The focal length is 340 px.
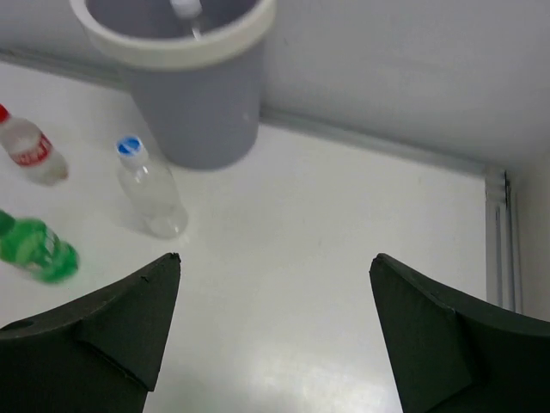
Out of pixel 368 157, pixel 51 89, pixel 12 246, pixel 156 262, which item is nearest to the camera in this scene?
pixel 156 262

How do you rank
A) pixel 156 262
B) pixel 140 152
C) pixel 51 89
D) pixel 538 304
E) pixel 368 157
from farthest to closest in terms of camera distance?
pixel 51 89
pixel 368 157
pixel 538 304
pixel 140 152
pixel 156 262

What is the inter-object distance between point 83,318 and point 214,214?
1.643ft

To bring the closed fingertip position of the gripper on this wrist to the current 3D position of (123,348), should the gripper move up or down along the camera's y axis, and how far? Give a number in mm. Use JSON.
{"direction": "down", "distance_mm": 17}

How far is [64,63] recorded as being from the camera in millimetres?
750

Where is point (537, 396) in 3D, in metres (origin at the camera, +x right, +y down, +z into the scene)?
(0.044, 0.032, 0.058)

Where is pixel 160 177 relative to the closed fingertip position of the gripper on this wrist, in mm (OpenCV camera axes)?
(-151, -63, 280)

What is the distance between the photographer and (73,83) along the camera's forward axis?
710mm

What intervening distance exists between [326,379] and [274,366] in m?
0.073

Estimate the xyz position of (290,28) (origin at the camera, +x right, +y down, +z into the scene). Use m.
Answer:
(0.015, -0.306, 0.566)

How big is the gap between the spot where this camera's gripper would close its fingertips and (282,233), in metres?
0.413

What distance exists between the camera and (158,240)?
0.548m

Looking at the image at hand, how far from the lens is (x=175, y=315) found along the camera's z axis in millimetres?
492

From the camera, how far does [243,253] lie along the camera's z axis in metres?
0.543

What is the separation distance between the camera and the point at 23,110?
0.668 m

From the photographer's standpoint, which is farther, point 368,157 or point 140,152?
point 368,157

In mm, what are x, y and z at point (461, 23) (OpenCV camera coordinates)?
(263, -272, 486)

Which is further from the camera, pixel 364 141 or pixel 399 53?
pixel 364 141

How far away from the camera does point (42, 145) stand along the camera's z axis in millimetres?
528

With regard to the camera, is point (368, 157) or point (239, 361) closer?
point (239, 361)

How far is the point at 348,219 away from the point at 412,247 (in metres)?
0.113

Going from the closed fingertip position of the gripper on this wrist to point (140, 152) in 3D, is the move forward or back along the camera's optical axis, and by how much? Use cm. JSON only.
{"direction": "forward", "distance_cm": 22.9}

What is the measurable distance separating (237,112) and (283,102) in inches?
8.44

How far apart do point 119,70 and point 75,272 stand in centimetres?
30.6

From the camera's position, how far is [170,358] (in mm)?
464

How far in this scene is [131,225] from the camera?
0.558 m

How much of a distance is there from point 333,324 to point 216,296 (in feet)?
0.585
